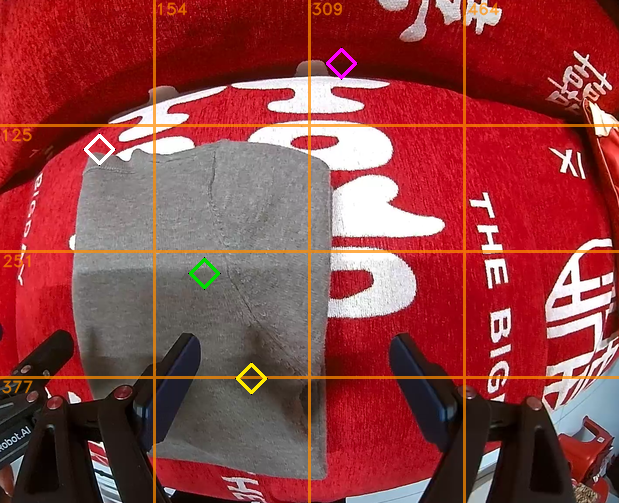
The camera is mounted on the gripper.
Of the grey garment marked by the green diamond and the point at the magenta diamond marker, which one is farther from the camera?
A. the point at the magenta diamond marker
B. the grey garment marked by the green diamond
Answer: A. the point at the magenta diamond marker
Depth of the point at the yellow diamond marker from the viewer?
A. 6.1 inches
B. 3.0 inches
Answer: A. 6.1 inches
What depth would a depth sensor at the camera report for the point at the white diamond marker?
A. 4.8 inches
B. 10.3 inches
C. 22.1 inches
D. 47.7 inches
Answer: B. 10.3 inches
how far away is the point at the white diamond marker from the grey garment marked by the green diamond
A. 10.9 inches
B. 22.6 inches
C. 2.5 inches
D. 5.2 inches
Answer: A. 10.9 inches
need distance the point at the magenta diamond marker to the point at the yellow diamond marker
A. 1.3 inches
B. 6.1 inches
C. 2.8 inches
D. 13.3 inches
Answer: D. 13.3 inches
